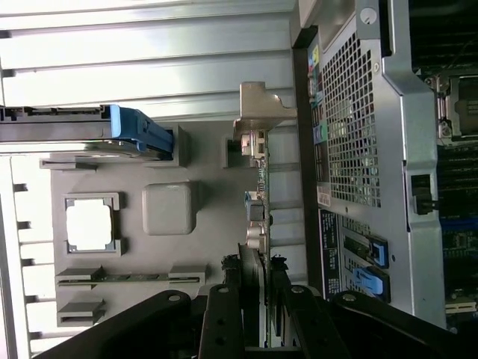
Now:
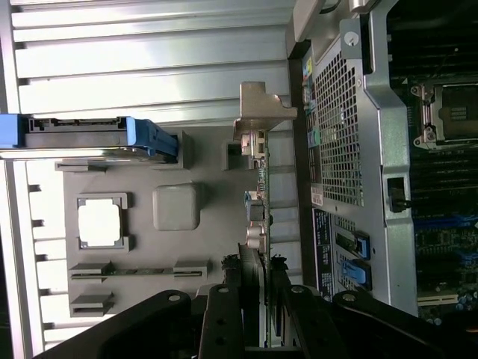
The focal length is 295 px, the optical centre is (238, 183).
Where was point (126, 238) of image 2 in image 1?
[118, 241]
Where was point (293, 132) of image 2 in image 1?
[298, 126]
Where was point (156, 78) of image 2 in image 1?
[150, 69]
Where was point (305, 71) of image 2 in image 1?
[311, 61]
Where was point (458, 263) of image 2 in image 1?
[475, 268]
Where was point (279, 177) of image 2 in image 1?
[282, 176]
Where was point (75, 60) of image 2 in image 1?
[63, 51]
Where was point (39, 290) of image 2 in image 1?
[26, 297]
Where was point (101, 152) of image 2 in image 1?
[83, 145]
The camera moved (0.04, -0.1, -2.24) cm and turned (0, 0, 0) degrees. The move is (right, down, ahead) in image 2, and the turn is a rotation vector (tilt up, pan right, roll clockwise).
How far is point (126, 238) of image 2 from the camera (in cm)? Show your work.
Same point in image 1: (118, 241)
Lens distortion: small
Without the rotation = (118, 241) rotated by (0, 0, 0) degrees = (118, 241)
Shift in x = 118 − 126 = -8 px, too small to triangulate
Depth ≈ 31.2 cm
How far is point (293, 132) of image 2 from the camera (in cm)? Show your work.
Same point in image 1: (298, 126)
Lens distortion: small
Without the rotation = (298, 126) rotated by (0, 0, 0) degrees = (298, 126)
Shift in y = 126 − 132 = -6 px, too small to triangulate
Depth ≈ 31.2 cm
